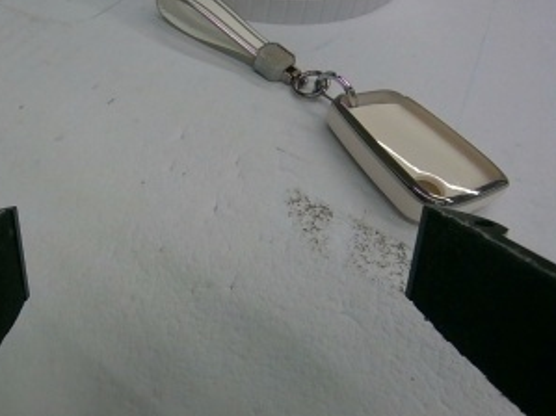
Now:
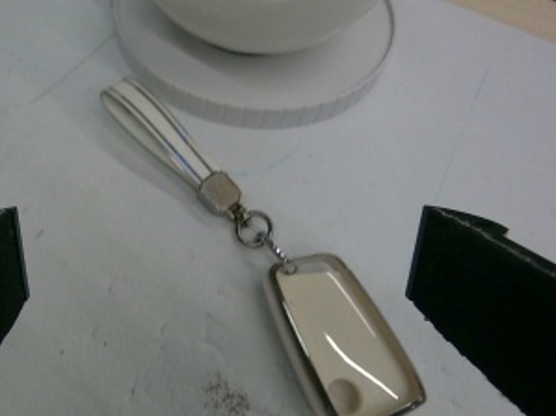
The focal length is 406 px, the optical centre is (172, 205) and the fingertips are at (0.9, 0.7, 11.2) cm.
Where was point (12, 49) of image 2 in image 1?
out of view
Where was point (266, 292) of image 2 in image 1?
[333, 124]
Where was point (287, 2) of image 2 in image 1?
out of view
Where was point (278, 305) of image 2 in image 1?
[349, 125]
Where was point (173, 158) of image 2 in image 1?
[228, 34]
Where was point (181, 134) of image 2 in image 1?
[233, 15]
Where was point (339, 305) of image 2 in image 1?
[408, 124]
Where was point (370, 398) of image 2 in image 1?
[450, 191]
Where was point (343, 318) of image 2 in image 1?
[414, 133]
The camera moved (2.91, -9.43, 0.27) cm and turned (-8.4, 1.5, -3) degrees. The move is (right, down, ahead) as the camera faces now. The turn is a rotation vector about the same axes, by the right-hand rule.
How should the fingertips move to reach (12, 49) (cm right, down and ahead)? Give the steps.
Match in image 1: out of view, so can't triangulate
Estimated depth ≈ 23.9 cm
Right of the camera = (x - centre x) × depth / focal length = (12 - 172) × 23.9 / 406 = -9.4 cm
Down from the camera = (y - centre y) × depth / focal length = (49 - 205) × 23.9 / 406 = -9.2 cm
From the fingertips = (right, down, depth) - fingertips = (-9.4, -9.2, 23.9) - (0.9, 0.7, 11.2) = (-10.3, -9.9, 12.7) cm
Would the fingertips close on that exact spot? no
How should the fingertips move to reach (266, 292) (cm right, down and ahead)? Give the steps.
Match in image 1: (333, 124)
Lens distortion: small
With the camera's turn undone = (333, 124) rotated by (8.4, -1.5, 3) degrees = (333, 70)
Shift in y = 70 - 292 = -222 px
Pixels from centre = 70 - 205 = -135 px
Depth = (focal length × move down - pixels from centre × move ahead) / shift = (406 × (-9.43) - (-135) × 0.27) / (-222) = (-3828.58 - (-36.45)) / (-222) = -3792.13 / (-222) = 17.1 cm
Right of the camera = (x - centre x) × depth / focal length = (266 - 172) × 17.1 / 406 = 4.0 cm
Down from the camera = (y - centre y) × depth / focal length = (292 - 205) × 17.1 / 406 = 3.7 cm
From the fingertips = (right, down, depth) - fingertips = (4.0, 3.7, 17.1) - (0.9, 0.7, 11.2) = (3.1, 3.0, 5.9) cm
Would the fingertips close on that exact spot? no
